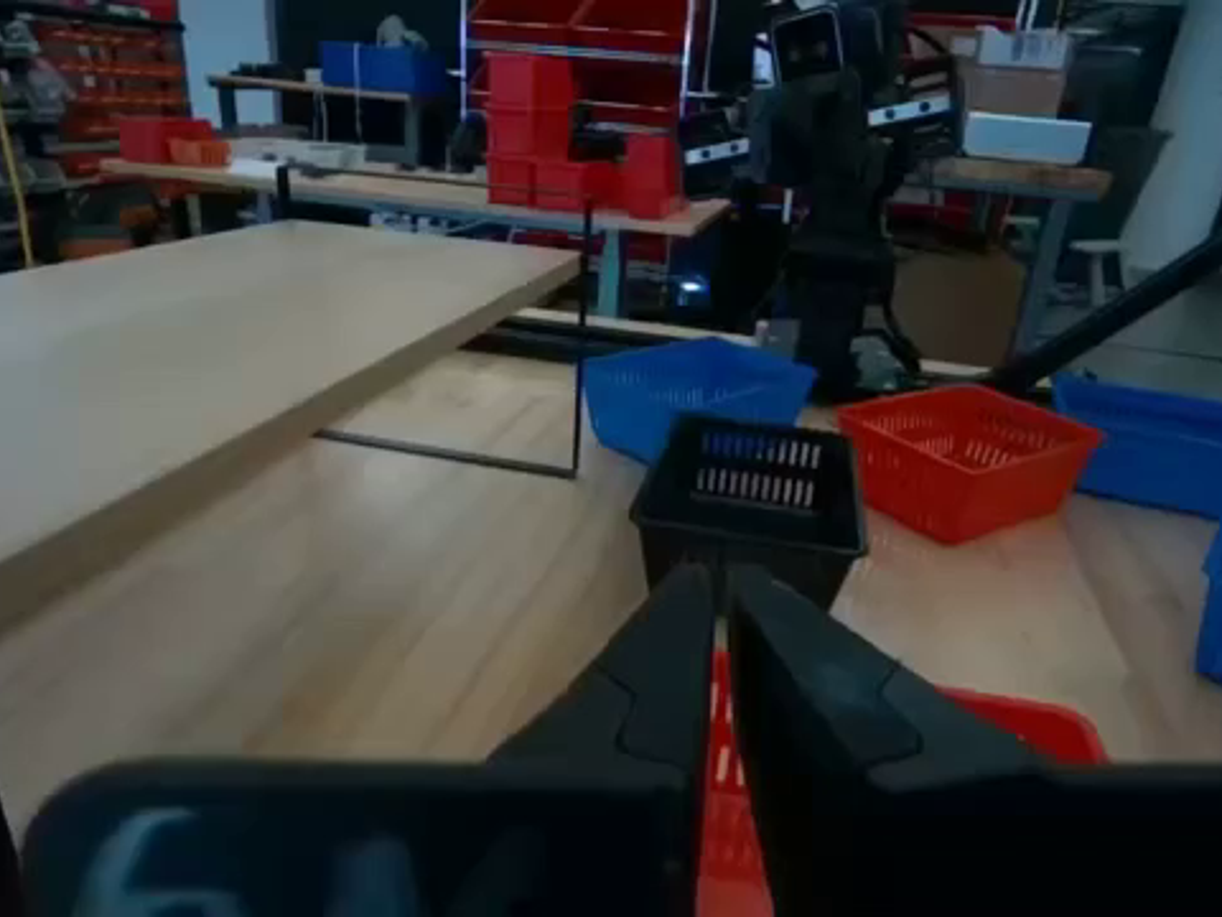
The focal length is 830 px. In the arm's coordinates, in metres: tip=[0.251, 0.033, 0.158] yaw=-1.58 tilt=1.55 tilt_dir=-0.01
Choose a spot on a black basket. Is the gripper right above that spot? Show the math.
Black basket: pixel (747, 495)
Where the gripper would land: below the image
Gap right in the image ≈ 0.059 m
Gap up in the image ≈ 0.387 m
Image right, in the arm's axes = (cos(yaw), sin(yaw)) = (cos(-1.58), sin(-1.58)) = (-0.009, -1.000)
Image up, in the arm's axes = (-sin(yaw), cos(yaw)) = (1.000, -0.009)
Move = gap right · image right + gap up · image up = 0.059 · (-0.009, -1.000) + 0.387 · (1.000, -0.009) = (0.386, -0.062) m
Target = tip + move = (0.251, 0.033) + (0.386, -0.062) = (0.637, -0.029) m
Length of the move = √(0.386² + (-0.062)²) = 0.391 m
Lined up (within 0.02 m)? 0.391 ≥ 0.02, so no
